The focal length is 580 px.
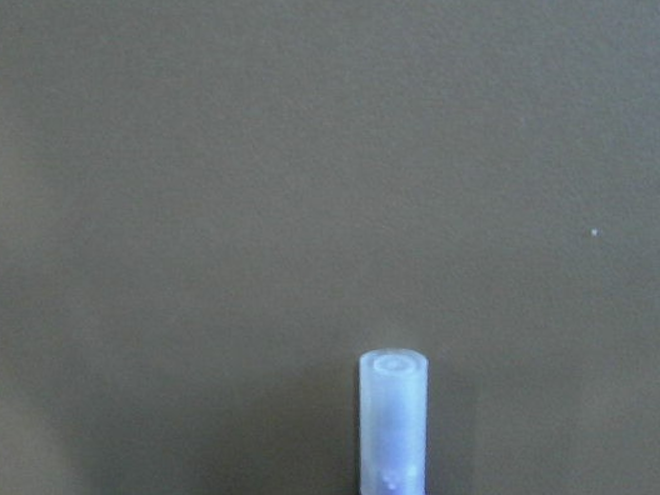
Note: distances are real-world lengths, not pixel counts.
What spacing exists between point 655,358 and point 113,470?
140 millimetres

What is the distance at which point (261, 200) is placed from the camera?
13.4cm

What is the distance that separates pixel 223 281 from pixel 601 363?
0.094 m

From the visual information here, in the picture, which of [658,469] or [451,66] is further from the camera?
[658,469]

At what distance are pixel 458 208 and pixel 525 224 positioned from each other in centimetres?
1.6

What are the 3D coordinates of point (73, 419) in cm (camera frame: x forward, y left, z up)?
(14.8, 6.6, -4.4)

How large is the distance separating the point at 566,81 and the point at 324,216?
2.39 inches

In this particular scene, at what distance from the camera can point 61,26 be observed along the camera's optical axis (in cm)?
12.6

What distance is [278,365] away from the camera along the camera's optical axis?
0.470 ft

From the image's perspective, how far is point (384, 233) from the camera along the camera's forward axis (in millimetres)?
135

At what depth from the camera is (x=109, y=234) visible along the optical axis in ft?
0.448

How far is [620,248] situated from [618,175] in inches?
0.67

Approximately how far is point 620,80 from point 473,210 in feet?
0.137

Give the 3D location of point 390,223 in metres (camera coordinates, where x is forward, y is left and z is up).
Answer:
(0.134, -0.014, 0.006)

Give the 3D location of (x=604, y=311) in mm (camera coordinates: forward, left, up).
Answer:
(138, -65, -15)

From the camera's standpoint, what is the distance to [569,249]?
135mm

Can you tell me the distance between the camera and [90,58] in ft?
0.417

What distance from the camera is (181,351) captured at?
143mm

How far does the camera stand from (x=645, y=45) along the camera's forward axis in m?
0.124
